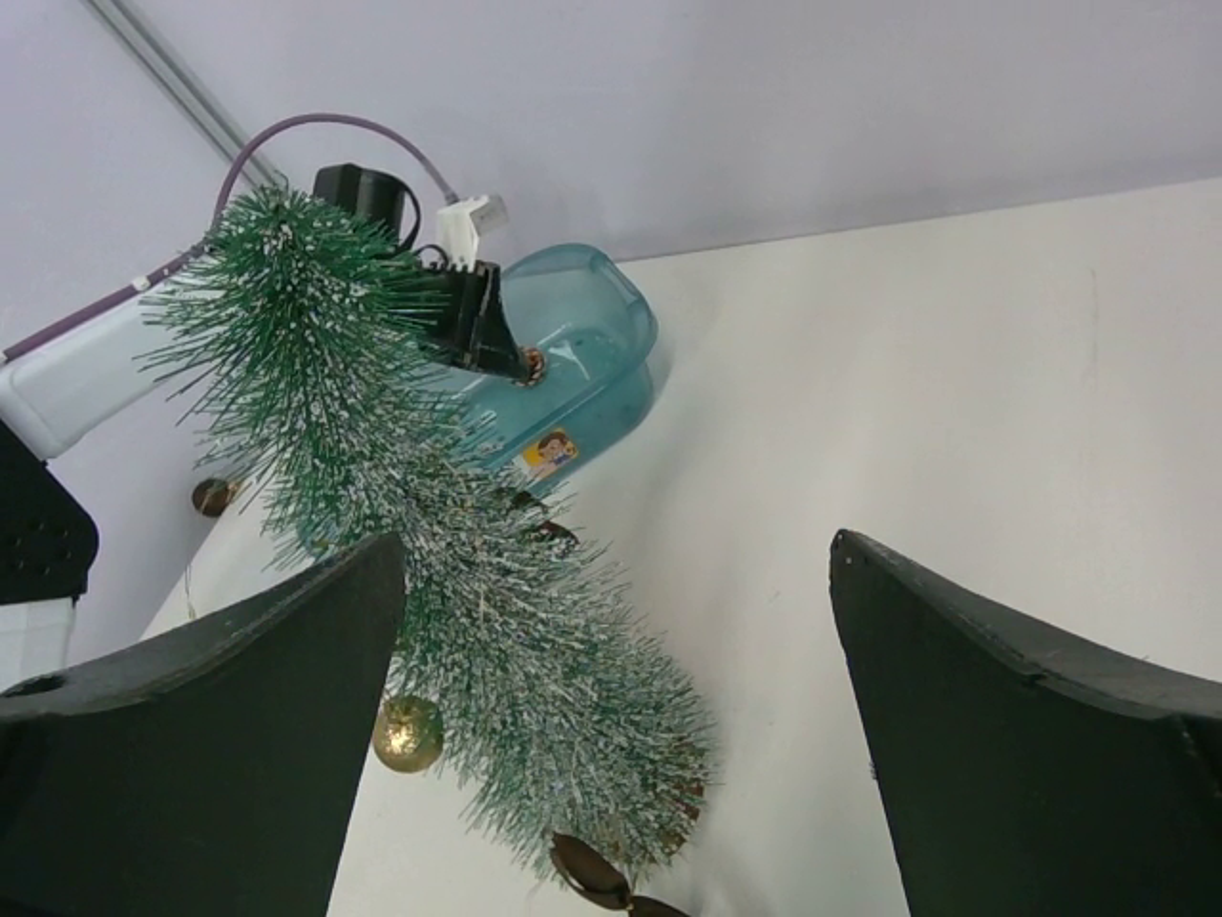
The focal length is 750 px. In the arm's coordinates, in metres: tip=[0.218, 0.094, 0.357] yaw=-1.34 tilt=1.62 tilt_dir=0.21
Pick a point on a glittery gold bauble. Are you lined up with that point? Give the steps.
Glittery gold bauble: at (409, 721)
Spot straight below the gripper: (896, 905)
Offset right in the image: about -0.193 m
Offset up in the image: about 0.065 m
Image right, in the arm's axes = (cos(yaw), sin(yaw)) = (cos(-1.34), sin(-1.34)) = (0.229, -0.973)
Image up, in the arm's axes = (-sin(yaw), cos(yaw)) = (0.973, 0.229)
Move = offset right * image right + offset up * image up = -0.193 * (0.229, -0.973) + 0.065 * (0.973, 0.229) = (0.019, 0.203) m
Target = tip + move = (0.218, 0.094) + (0.019, 0.203) = (0.237, 0.297) m
Distance to move = sqrt(0.019^2 + 0.203^2) = 0.204 m
Lined up (within 0.02 m)? 0.204 >= 0.02, so no
